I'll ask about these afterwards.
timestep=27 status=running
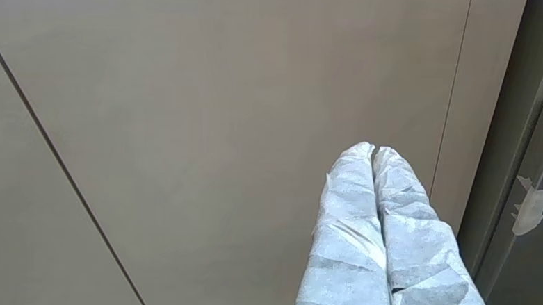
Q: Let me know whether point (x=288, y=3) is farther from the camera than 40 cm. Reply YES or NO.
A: YES
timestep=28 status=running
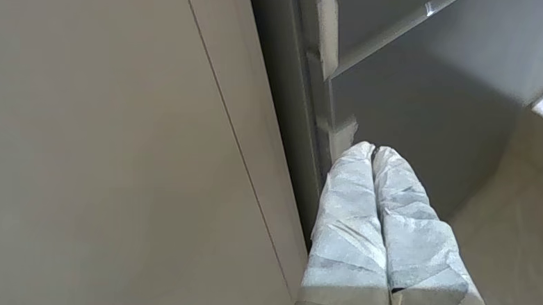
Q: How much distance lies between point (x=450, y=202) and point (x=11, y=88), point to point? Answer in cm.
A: 102.3 cm
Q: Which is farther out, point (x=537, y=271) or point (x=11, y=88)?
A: point (x=537, y=271)
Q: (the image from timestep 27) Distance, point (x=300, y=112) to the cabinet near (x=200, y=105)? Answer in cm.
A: 12.0 cm
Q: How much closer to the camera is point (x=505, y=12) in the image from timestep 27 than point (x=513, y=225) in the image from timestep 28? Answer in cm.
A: 64.9 cm
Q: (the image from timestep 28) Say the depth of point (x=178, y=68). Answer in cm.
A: 55.0 cm
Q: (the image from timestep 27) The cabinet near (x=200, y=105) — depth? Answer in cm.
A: 55.3 cm
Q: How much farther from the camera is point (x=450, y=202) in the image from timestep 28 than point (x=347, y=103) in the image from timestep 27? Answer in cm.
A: 58.9 cm
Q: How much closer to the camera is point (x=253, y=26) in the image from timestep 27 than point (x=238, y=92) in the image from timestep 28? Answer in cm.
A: 12.9 cm
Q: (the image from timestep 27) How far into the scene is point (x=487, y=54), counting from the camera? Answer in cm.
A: 55.0 cm
